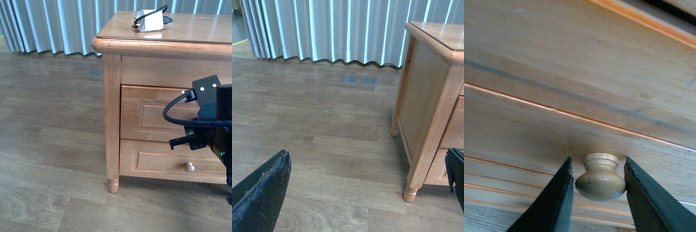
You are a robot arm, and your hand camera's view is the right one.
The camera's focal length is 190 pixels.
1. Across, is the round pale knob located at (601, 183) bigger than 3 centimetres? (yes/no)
no
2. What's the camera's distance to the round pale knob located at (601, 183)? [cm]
The depth is 8.4 centimetres.
